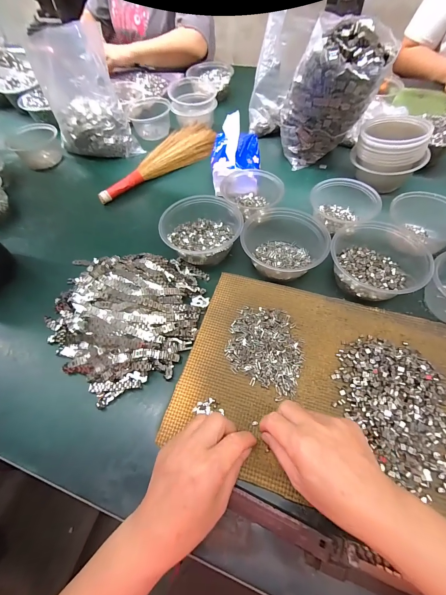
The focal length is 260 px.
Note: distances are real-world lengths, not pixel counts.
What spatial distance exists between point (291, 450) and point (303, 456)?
1.3 centimetres

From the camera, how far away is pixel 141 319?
349mm

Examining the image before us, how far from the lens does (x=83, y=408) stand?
0.339 meters

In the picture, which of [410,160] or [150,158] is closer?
[410,160]

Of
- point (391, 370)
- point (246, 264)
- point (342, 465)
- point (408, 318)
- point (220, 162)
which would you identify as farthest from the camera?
point (220, 162)

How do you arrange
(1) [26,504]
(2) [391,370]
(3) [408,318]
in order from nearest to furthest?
1. (2) [391,370]
2. (3) [408,318]
3. (1) [26,504]

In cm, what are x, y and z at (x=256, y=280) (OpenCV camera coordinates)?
(5.5, -2.7, 42.8)

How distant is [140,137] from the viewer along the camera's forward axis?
676 mm

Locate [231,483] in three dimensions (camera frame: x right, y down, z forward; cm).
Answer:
(0.8, 18.2, 25.6)

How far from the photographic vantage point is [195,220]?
1.592 ft

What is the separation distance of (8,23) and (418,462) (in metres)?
2.217

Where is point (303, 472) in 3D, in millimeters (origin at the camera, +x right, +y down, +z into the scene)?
(71, 153, 228)

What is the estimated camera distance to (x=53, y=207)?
559mm

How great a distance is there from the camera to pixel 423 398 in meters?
0.314

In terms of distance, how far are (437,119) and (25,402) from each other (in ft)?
2.879

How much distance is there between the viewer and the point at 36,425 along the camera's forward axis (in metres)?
0.328

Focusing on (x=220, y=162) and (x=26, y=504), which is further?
(x=26, y=504)

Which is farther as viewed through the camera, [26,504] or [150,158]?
[26,504]

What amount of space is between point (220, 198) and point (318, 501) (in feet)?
1.384

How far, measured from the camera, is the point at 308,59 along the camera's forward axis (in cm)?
46.0

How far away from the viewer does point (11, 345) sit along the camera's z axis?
392 millimetres

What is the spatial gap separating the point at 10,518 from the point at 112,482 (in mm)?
933

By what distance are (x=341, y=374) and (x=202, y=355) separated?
18.4 cm
